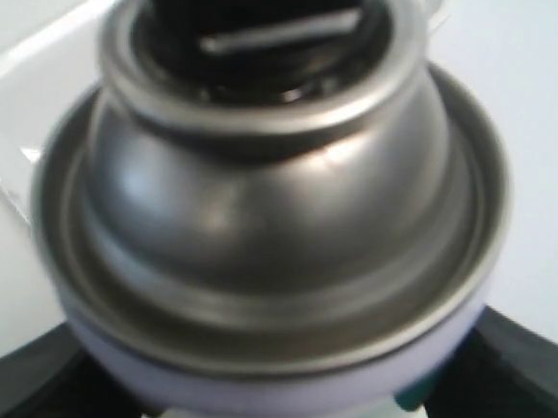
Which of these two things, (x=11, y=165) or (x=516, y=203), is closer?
(x=516, y=203)

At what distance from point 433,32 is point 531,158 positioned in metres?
0.093

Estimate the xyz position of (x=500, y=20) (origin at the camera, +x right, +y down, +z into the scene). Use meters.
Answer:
(0.127, -0.109, 0.273)

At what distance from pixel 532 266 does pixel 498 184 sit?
41 millimetres

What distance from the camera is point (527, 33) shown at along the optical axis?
26.7cm

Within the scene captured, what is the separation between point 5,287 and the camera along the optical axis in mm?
221

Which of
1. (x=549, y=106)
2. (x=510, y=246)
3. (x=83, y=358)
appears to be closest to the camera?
(x=83, y=358)

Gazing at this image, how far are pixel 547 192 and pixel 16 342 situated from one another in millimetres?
244

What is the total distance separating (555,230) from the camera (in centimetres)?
21.0

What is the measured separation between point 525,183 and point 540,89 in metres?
0.060

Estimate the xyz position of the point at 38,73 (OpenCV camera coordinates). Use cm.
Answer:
(-14.5, -8.2, 28.5)

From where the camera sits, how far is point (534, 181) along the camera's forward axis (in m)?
0.222

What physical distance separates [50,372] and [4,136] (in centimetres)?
23.2

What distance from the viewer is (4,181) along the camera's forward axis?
24.9cm

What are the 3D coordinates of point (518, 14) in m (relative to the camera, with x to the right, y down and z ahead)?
(0.138, -0.112, 0.274)

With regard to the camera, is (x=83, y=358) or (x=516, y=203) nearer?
(x=83, y=358)

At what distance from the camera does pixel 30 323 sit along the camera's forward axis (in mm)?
211

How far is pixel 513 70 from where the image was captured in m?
0.255

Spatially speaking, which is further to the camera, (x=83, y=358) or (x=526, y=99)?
(x=526, y=99)

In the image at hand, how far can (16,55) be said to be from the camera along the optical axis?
0.969ft

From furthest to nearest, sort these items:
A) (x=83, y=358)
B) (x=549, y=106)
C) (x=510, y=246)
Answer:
(x=549, y=106), (x=510, y=246), (x=83, y=358)

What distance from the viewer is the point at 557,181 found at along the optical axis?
0.221 m

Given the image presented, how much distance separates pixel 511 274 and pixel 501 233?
1.8cm
